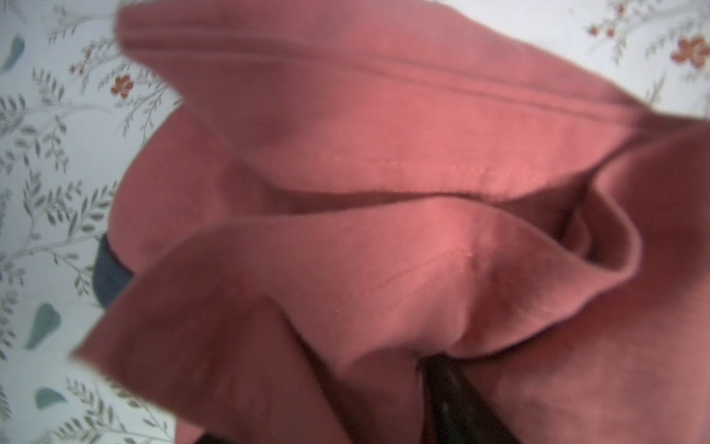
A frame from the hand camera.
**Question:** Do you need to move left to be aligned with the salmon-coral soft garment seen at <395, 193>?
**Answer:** nope

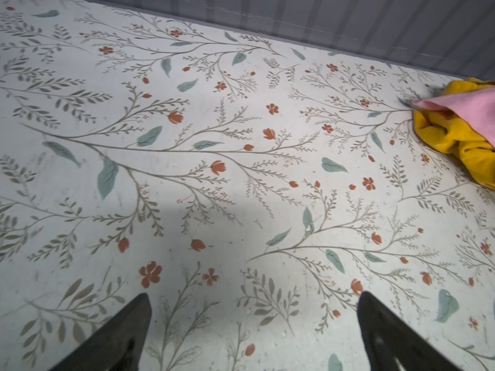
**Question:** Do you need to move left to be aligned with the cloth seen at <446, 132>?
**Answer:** nope

